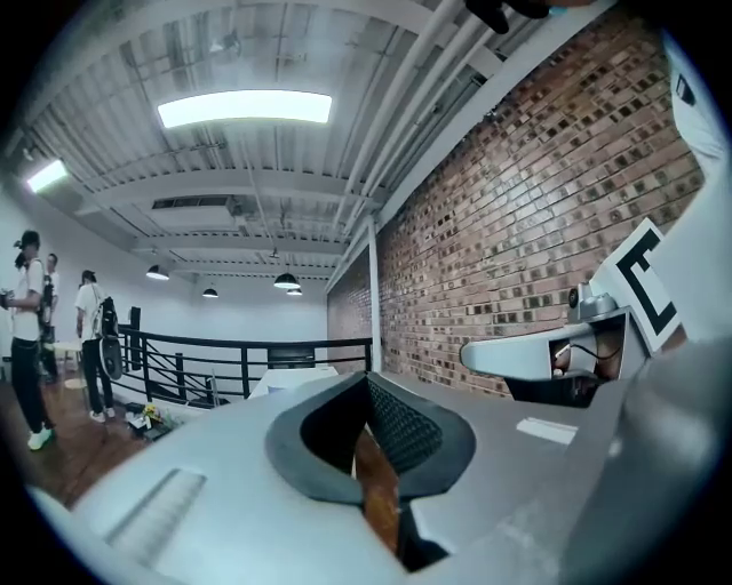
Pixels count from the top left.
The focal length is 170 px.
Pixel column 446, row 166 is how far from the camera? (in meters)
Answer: Roughly 1.089 m from the viewpoint.
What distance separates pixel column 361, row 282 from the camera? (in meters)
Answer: Its depth is about 2.955 m.
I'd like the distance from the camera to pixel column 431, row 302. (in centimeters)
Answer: About 129.4 cm from the camera.
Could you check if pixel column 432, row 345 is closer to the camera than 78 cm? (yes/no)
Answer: No
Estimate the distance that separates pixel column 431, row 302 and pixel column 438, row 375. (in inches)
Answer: Just about 22.1 in.
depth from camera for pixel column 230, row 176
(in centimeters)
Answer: 152.0 cm or so.
